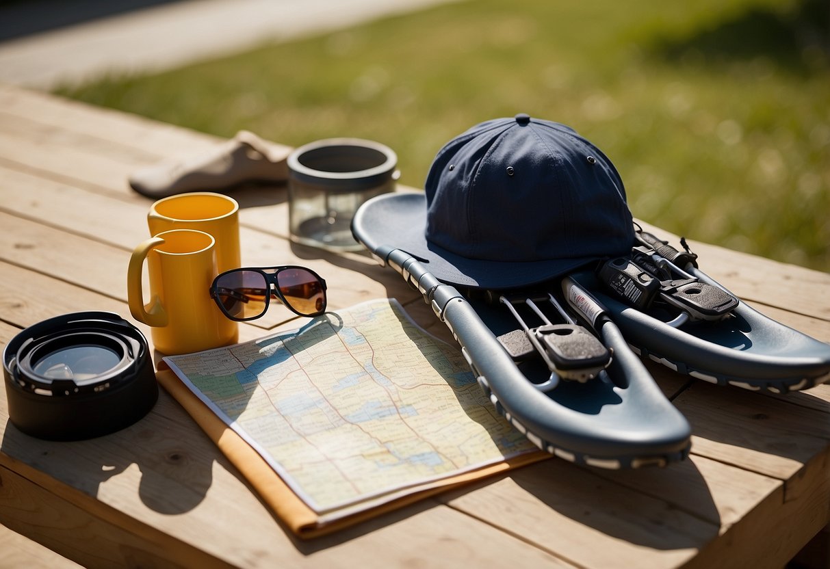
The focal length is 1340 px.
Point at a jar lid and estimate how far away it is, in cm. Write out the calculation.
Location: (343, 164)
Edge pixels: (288, 164), (397, 164)
Apparent size = 397 - 288 = 109 px
Real size: about 13.0 cm
Distance from the camera = focal length * real size / apparent size = 1340 * 13.0 / 109 = 159.8 cm
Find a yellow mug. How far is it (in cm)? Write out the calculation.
Location: (178, 292)
Edge pixels: (160, 234), (197, 350)
Apparent size = sqrt((197 - 160)^2 + (350 - 234)^2) = 122 px
Real size: about 11.6 cm
Distance from the camera = focal length * real size / apparent size = 1340 * 11.6 / 122 = 127.4 cm
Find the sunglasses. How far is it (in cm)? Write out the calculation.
Location: (265, 288)
Edge pixels: (210, 293), (324, 289)
Apparent size = sqrt((324 - 210)^2 + (293 - 289)^2) = 114 px
Real size: about 11.3 cm
Distance from the camera = focal length * real size / apparent size = 1340 * 11.3 / 114 = 132.8 cm
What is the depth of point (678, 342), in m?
1.229
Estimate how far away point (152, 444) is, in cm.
119.4
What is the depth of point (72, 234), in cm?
161.5
